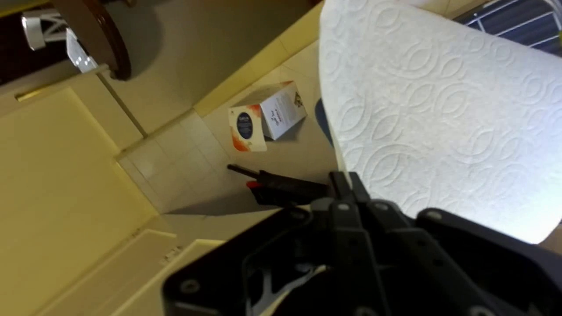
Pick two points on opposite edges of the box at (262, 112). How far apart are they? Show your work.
True size ~ 13.5 cm
Edge pixels: (250, 94), (279, 136)
Size in pixels = sqrt((279 - 250)**2 + (136 - 94)**2) = 51 px
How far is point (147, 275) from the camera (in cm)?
61.2
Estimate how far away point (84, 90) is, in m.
1.033
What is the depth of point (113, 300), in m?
0.595
